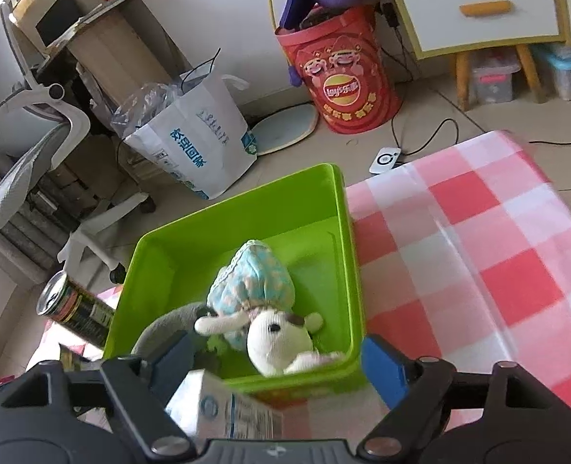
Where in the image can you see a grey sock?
(162,327)

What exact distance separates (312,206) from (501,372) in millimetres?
310

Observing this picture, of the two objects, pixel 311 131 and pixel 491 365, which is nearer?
pixel 491 365

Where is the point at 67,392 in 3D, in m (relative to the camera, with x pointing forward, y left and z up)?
(0.066, 0.050, -0.036)

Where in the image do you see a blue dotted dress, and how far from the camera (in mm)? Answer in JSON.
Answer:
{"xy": [268, 301], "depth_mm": 290}

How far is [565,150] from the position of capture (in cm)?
63.4

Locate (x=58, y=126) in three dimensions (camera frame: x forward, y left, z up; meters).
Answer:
(0.977, 0.733, 0.357)

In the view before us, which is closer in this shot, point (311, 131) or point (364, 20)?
point (364, 20)

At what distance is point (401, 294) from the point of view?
290 mm

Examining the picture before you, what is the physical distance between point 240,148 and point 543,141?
88.4 cm

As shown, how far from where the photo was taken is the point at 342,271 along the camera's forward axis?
13.21 inches

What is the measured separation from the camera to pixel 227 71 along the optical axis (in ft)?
4.070

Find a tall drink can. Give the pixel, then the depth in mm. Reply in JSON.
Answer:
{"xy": [77, 304], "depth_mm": 324}

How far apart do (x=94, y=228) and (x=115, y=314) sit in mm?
1046

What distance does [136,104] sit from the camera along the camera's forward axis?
102.1cm

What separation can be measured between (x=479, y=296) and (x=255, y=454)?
0.838 feet

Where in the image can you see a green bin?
(335, 209)

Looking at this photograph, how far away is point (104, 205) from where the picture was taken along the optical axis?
4.874 ft

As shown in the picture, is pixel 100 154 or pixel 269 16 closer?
pixel 269 16

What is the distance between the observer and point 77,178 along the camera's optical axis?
1.539 meters

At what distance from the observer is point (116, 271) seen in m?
1.092
